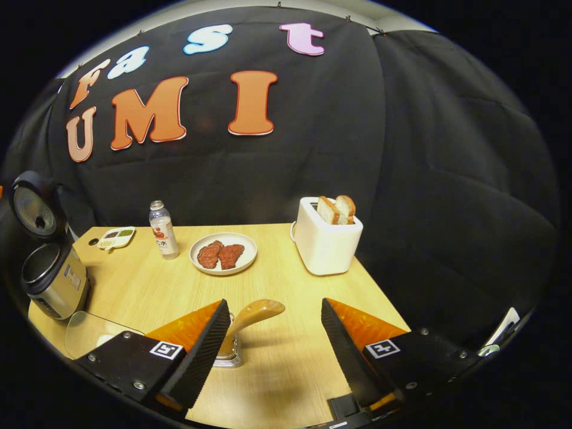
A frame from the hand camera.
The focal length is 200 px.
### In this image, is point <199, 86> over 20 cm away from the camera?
yes

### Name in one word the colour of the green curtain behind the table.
Black

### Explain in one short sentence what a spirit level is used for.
A spirit level is used to check whether a surface is perfectly horizontal or vertical.

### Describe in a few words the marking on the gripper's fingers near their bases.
Black-and-white square tags

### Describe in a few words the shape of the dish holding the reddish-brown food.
Round and shallow

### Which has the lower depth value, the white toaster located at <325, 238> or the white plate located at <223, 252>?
the white toaster

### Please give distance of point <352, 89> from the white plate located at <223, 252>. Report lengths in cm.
~84.0 cm

